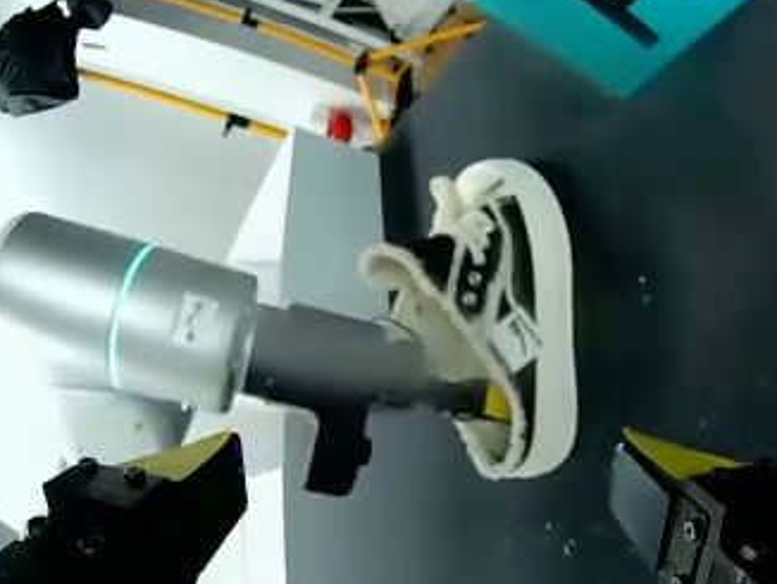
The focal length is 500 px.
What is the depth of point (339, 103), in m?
2.42
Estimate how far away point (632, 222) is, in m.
0.33
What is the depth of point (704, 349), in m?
0.27
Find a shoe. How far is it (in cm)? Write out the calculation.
Position in the image: (485, 284)
Edge pixels: (431, 187), (575, 434)
Apparent span = √((575 − 431)² + (434 − 187)²) = 286 px
Actual span ≈ 22.0 cm
Distance from the camera = focal length × actual span ÷ apparent span = 500 × 22.0 ÷ 286 = 38.5 cm
